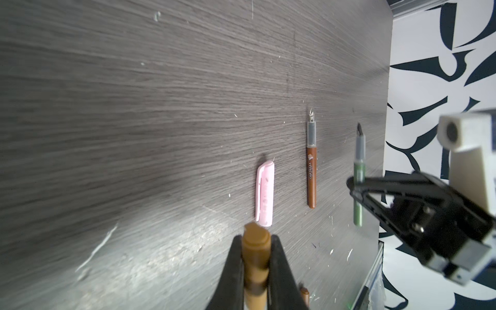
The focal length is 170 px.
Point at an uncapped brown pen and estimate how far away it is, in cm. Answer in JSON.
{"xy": [311, 178], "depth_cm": 22.7}
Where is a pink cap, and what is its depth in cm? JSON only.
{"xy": [265, 196], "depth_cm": 16.3}
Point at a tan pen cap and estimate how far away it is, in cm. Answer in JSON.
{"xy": [255, 234], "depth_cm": 7.2}
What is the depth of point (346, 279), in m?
0.381
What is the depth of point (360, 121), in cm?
36.8
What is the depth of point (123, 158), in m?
0.096
